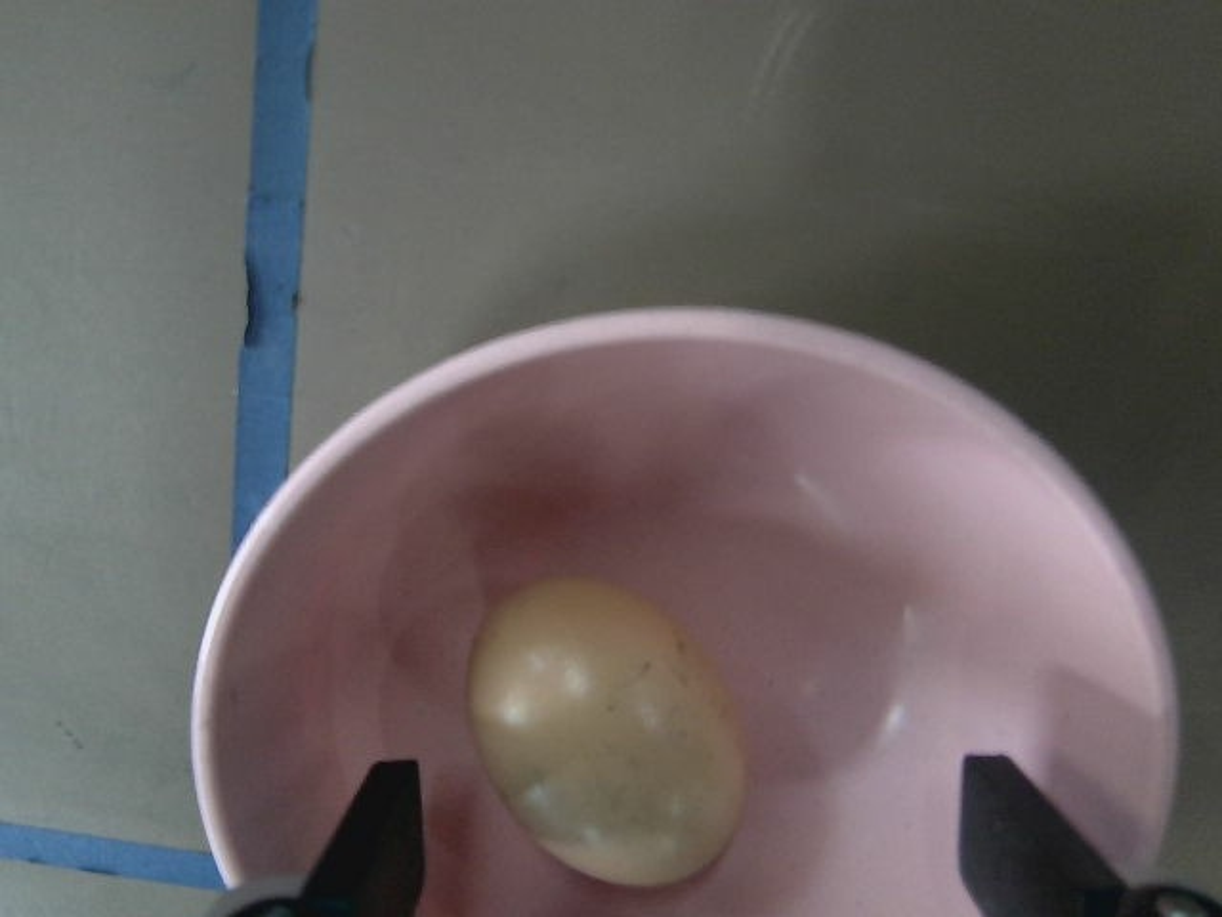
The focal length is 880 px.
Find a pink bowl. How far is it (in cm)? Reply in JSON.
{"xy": [909, 593], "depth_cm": 15.4}
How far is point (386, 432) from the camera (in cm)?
11.1
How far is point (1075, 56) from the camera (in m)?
0.144
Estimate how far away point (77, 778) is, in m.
0.192
